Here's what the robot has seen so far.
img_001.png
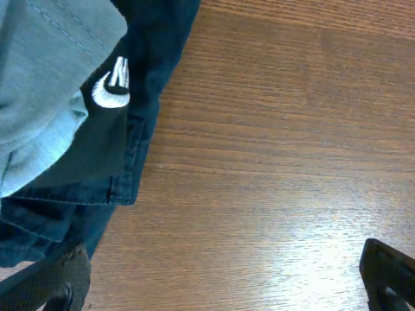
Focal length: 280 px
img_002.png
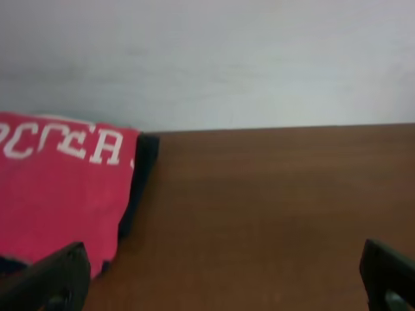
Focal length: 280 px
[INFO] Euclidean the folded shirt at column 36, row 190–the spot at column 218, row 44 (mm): 365
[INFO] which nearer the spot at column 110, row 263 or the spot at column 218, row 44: spot at column 110, row 263
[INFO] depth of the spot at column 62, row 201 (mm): 328
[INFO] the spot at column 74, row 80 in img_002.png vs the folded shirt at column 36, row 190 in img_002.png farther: spot at column 74, row 80 in img_002.png
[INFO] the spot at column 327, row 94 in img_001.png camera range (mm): 195
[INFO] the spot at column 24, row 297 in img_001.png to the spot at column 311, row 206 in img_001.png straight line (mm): 189
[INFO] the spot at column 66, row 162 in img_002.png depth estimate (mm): 354
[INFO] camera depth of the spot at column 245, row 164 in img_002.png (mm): 522
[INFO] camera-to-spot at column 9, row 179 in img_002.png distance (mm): 322
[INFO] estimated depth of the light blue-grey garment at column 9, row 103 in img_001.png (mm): 99
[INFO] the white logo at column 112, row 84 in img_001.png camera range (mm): 134
